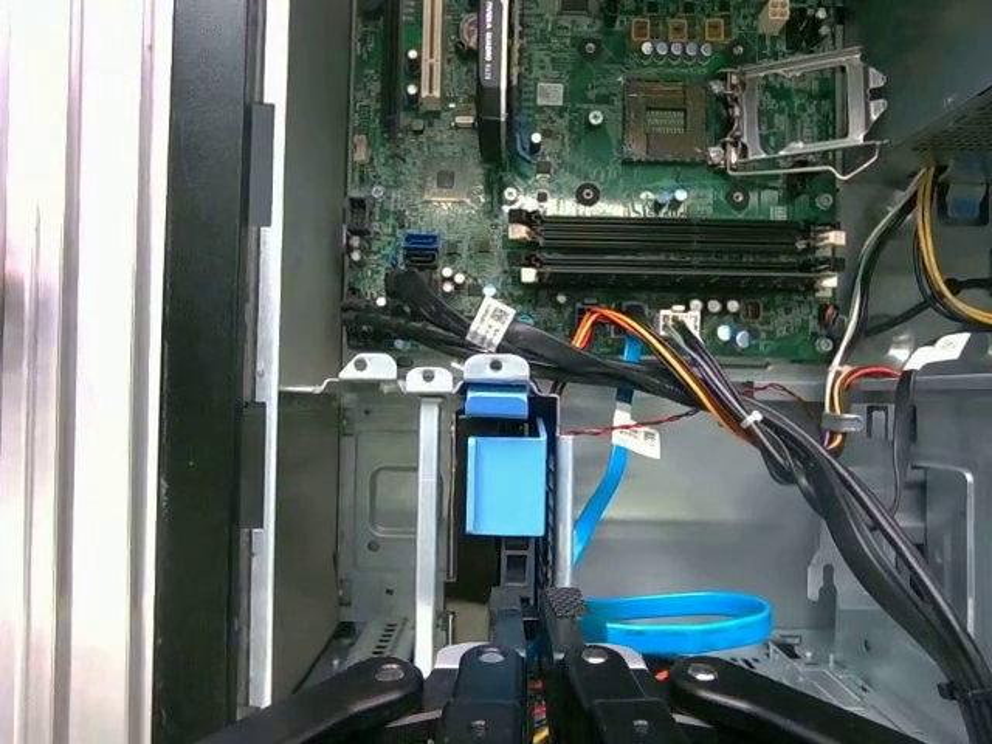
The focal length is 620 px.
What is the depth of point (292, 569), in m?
0.230
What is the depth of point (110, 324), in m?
0.326
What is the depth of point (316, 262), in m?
0.251
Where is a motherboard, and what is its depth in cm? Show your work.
Pixel: (538, 163)
Edge pixels: (349, 180), (834, 180)
Size in the image = 834 - 349 = 485 px
True size ≈ 24.1 cm
Depth = focal length * true size / size in the image = 620 * 24.1 / 485 = 30.8 cm
